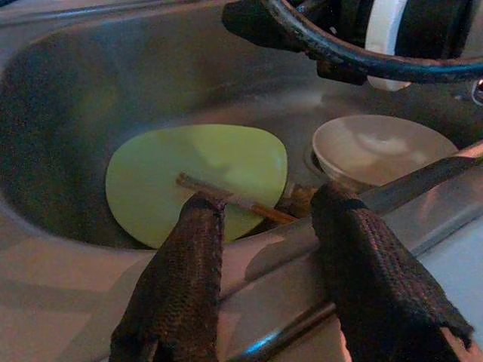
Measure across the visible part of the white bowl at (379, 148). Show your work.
Actual size ≈ 16.3 cm
Endpoints: (316, 156), (450, 141)
Size in the image = √((450 − 316)² + (156 − 141)²) = 135 px
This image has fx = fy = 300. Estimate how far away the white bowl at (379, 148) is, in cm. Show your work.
Depth = focal length × actual size / size in the image = 300 × 16.3 / 135 = 36.2 cm
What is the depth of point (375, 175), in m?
0.371
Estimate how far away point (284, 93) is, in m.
0.488
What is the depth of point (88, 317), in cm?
8.2
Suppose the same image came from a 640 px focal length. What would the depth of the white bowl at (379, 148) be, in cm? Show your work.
Depth = focal length × actual size / size in the image = 640 × 16.3 / 135 = 77.3 cm
